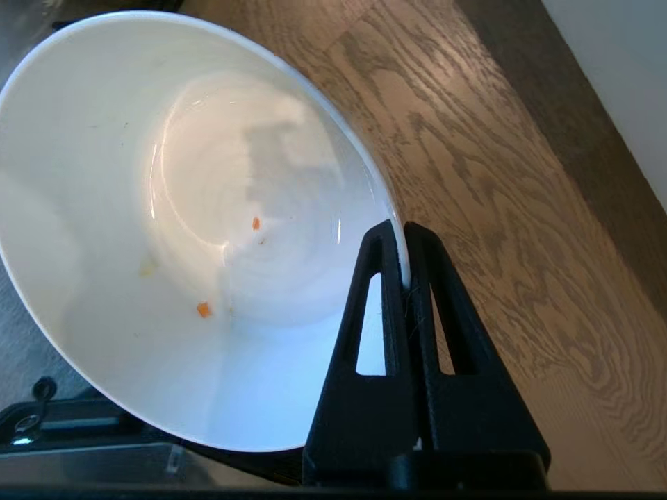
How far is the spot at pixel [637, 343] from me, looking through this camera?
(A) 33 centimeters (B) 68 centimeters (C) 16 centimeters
(B)
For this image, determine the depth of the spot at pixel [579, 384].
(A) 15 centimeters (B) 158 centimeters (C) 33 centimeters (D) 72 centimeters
(D)
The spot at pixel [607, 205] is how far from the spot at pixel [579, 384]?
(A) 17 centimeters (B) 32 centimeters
(B)
